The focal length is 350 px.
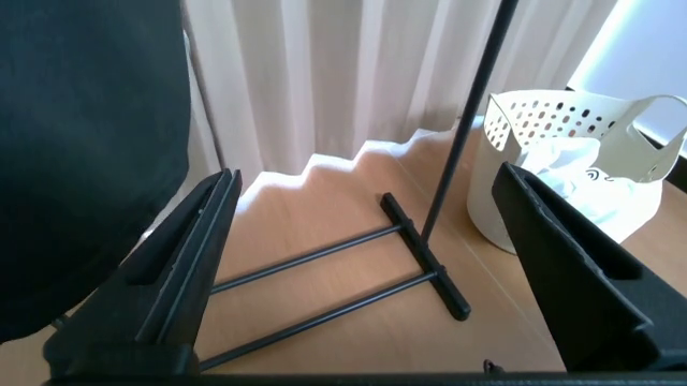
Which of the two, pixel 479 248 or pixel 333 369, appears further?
pixel 479 248

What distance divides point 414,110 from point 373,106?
0.499ft

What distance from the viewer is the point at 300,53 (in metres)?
0.86

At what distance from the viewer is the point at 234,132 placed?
0.91 meters

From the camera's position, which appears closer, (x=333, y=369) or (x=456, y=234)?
(x=333, y=369)

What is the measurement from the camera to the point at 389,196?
41.44 inches

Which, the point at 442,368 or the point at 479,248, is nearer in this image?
the point at 442,368

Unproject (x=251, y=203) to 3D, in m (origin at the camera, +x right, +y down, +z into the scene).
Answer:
(-0.264, 0.038, 1.058)

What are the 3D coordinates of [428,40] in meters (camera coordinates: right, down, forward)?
(0.257, -0.434, 1.011)

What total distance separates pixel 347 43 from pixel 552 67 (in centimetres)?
90.9

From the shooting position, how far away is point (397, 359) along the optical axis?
762 millimetres

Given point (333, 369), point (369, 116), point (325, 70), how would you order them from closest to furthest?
point (333, 369) < point (325, 70) < point (369, 116)

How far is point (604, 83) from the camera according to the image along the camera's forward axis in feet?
4.31

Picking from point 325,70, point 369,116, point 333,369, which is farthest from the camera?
point 369,116

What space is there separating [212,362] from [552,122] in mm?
1078

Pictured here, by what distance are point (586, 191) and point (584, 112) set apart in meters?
0.40

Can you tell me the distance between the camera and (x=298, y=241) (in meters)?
0.97

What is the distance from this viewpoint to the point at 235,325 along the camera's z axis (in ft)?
2.63

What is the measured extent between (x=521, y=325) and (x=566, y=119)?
0.59 metres

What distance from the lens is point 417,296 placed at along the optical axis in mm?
868

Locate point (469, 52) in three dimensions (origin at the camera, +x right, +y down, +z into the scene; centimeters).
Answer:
(39.8, -42.5, 107.5)

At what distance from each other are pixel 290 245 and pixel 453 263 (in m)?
0.44

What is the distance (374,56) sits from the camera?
966 millimetres
